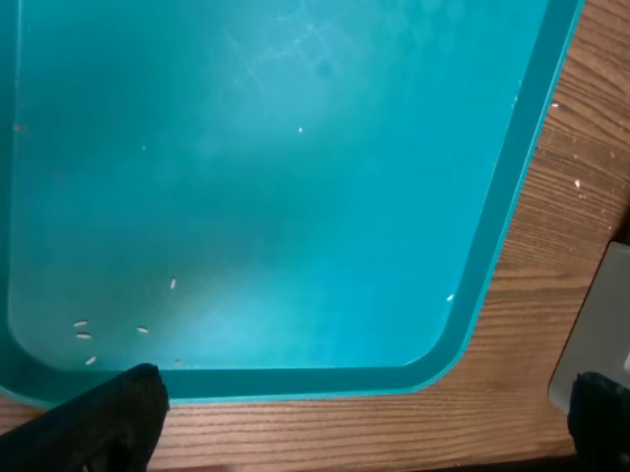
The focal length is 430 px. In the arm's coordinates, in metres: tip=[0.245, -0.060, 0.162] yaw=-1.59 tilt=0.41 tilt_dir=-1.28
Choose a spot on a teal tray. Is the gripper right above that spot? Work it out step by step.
Teal tray: pixel (240, 161)
Where the gripper would land: (253, 203)
Offset right in the image: about -0.005 m
Offset up in the image: about 0.025 m
Image right, in the arm's axes = (cos(yaw), sin(yaw)) = (cos(-1.59), sin(-1.59)) = (-0.019, -1.000)
Image up, in the arm's axes = (-sin(yaw), cos(yaw)) = (1.000, -0.019)
Move = offset right * image right + offset up * image up = -0.005 * (-0.019, -1.000) + 0.025 * (1.000, -0.019) = (0.025, 0.005) m
New position = tip + move = (0.245, -0.060) + (0.025, 0.005) = (0.270, -0.055) m
Distance to move = sqrt(0.025^2 + 0.005^2) = 0.025 m
Lined up (within 0.02 m)? 0.025 >= 0.02, so no
